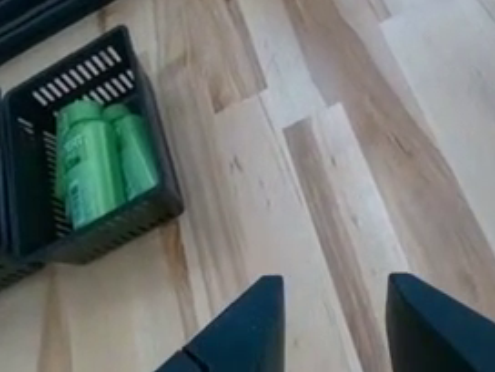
The breadth of the green bottle located at (x=91, y=174) is about 3.9 cm.
The green bottle located at (x=91, y=174) lies at roughly 38.8 cm from the camera.
